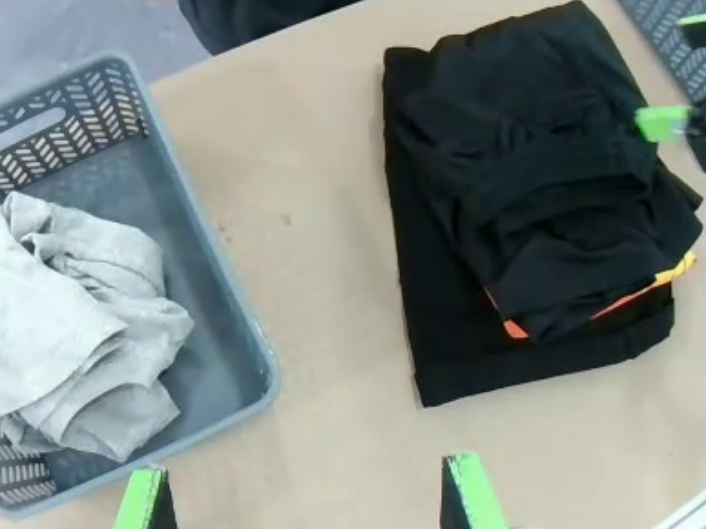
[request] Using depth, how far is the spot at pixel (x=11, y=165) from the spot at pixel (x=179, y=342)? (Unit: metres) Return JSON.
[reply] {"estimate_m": 0.227}
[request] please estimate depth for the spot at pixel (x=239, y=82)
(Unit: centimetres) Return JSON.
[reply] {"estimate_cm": 62.1}
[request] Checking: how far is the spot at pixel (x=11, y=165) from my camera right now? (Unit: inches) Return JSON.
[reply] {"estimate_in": 20.8}
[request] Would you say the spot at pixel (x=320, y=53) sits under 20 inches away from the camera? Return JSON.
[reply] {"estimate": false}
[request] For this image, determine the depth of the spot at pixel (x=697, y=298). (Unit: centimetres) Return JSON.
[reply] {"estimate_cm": 60.2}
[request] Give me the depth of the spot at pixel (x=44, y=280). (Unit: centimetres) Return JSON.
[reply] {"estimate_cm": 45.2}
